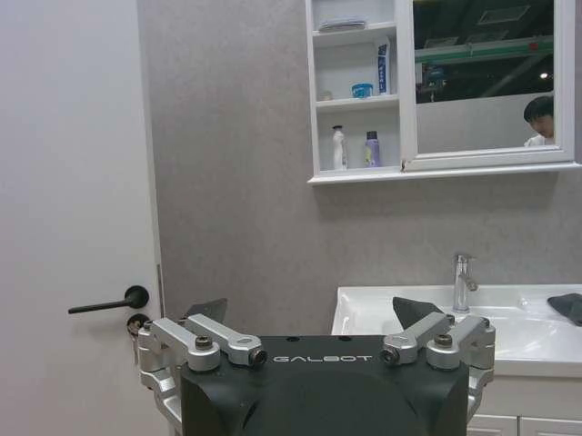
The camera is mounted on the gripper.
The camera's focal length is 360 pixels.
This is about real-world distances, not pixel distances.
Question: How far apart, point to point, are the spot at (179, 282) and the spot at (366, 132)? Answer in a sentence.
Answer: Taking depth into account, the spot at (179, 282) and the spot at (366, 132) are 191 millimeters apart.

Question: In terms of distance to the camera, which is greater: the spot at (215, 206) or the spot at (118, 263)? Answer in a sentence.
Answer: Out of the spot at (215, 206) and the spot at (118, 263), the one further from the camera is the spot at (215, 206).

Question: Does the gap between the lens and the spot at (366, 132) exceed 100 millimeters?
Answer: Yep

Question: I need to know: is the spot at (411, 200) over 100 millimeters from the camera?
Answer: Yep

